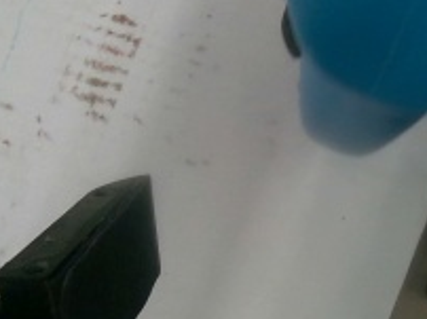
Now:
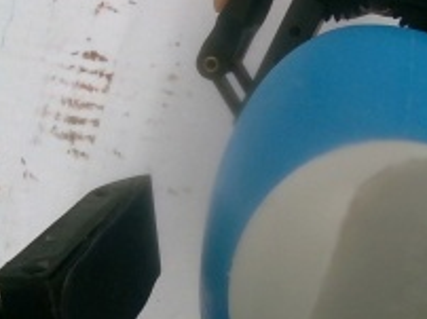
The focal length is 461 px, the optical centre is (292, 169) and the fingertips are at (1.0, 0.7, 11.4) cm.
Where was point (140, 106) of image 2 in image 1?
[165, 74]
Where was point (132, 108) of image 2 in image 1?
[157, 76]
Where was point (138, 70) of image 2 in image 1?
[166, 38]
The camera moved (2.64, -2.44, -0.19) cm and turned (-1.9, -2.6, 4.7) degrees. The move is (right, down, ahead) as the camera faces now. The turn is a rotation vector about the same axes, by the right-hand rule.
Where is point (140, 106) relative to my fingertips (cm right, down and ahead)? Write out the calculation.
Match in image 1: (165, 74)
Lens distortion: small
Corrected for the turn = (165, 74) rotated by (1.9, 2.6, -4.7) degrees = (179, 69)
Parallax in x = 179 - 140 = 39 px
Pixels from centre = 179 - 292 = -113 px
Depth = (focal length * move right - pixels from centre * move ahead) / parallax = (461 * 2.64 - (-113) * (-0.19)) / 39 = (1217.04 - 21.47) / 39 = 1195.57 / 39 = 30.7 cm
Right of the camera = (x - centre x) * depth / focal length = (140 - 292) * 30.7 / 461 = -10.1 cm
Down from the camera = (y - centre y) * depth / focal length = (106 - 169) * 30.7 / 461 = -4.2 cm
From the fingertips = (right, down, depth) - fingertips = (-10.1, -4.2, 30.7) - (1.0, 0.7, 11.4) = (-11.1, -4.9, 19.3) cm
If I closed now, would that point be between the fingertips? no
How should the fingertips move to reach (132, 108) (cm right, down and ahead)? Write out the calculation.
Match in image 1: (157, 76)
Lens distortion: small
Corrected for the turn = (157, 76) rotated by (1.9, 2.6, -4.7) degrees = (171, 72)
Parallax in x = 171 - 132 = 39 px
Pixels from centre = 171 - 292 = -121 px
Depth = (focal length * move right - pixels from centre * move ahead) / parallax = (461 * 2.64 - (-121) * (-0.19)) / 39 = (1217.04 - 22.99) / 39 = 1194.05 / 39 = 30.6 cm
Right of the camera = (x - centre x) * depth / focal length = (132 - 292) * 30.6 / 461 = -10.6 cm
Down from the camera = (y - centre y) * depth / focal length = (108 - 169) * 30.6 / 461 = -4.0 cm
From the fingertips = (right, down, depth) - fingertips = (-10.6, -4.0, 30.6) - (1.0, 0.7, 11.4) = (-11.6, -4.7, 19.2) cm
If I closed now, would that point be between the fingertips? no
